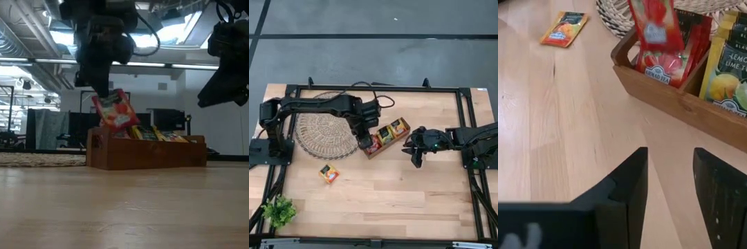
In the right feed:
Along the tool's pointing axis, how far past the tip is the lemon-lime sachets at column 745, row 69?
About 9.3 cm

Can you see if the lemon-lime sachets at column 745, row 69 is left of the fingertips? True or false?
False

